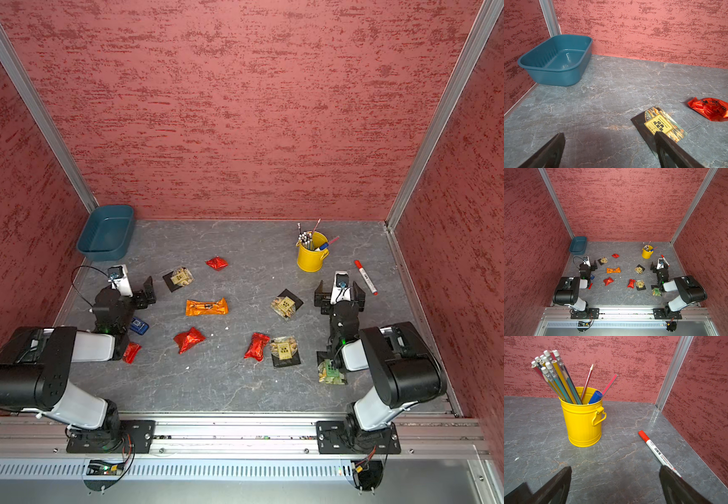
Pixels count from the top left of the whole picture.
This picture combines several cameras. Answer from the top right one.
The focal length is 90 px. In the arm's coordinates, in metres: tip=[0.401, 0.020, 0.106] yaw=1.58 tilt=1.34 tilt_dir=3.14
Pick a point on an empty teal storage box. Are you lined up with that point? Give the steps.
Empty teal storage box: at (555, 77)
Spot straight below the gripper: (606, 163)
Offset right in the picture ≈ -0.139 m
Offset up in the picture ≈ 0.156 m
Picture right, in the arm's axes = (cos(yaw), sin(yaw)) = (cos(1.58), sin(1.58)) = (-0.009, 1.000)
Picture up, in the arm's axes = (-sin(yaw), cos(yaw)) = (-1.000, -0.009)
Move = offset right × picture right + offset up × picture up = -0.139 × (-0.009, 1.000) + 0.156 × (-1.000, -0.009) = (-0.155, -0.140) m
Goal = tip + move = (0.401, 0.020) + (-0.155, -0.140) = (0.246, -0.120) m
Length of the move = √((-0.155)² + (-0.140)²) = 0.209 m
Lined up (within 0.02 m)? 0.209 ≥ 0.02, so no
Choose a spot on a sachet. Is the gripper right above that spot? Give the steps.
Sachet: at (660, 123)
Spot straight below the gripper: (606, 163)
Offset right in the picture ≈ 0.117 m
Offset up in the picture ≈ 0.064 m
Picture right, in the arm's axes = (cos(yaw), sin(yaw)) = (cos(1.58), sin(1.58)) = (-0.009, 1.000)
Picture up, in the arm's axes = (-sin(yaw), cos(yaw)) = (-1.000, -0.009)
Move = offset right × picture right + offset up × picture up = 0.117 × (-0.009, 1.000) + 0.064 × (-1.000, -0.009) = (-0.065, 0.116) m
Goal = tip + move = (0.401, 0.020) + (-0.065, 0.116) = (0.336, 0.136) m
Length of the move = √((-0.065)² + 0.116²) = 0.133 m
Lined up (within 0.02 m)? 0.133 ≥ 0.02, so no
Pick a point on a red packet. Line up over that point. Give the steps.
Red packet: at (714, 109)
Spot straight below the gripper: (606, 163)
Offset right in the picture ≈ 0.242 m
Offset up in the picture ≈ 0.087 m
Picture right, in the arm's axes = (cos(yaw), sin(yaw)) = (cos(1.58), sin(1.58)) = (-0.009, 1.000)
Picture up, in the arm's axes = (-sin(yaw), cos(yaw)) = (-1.000, -0.009)
Move = offset right × picture right + offset up × picture up = 0.242 × (-0.009, 1.000) + 0.087 × (-1.000, -0.009) = (-0.089, 0.241) m
Goal = tip + move = (0.401, 0.020) + (-0.089, 0.241) = (0.312, 0.261) m
Length of the move = √((-0.089)² + 0.241²) = 0.257 m
Already lined up (within 0.02 m)? 0.257 ≥ 0.02, so no
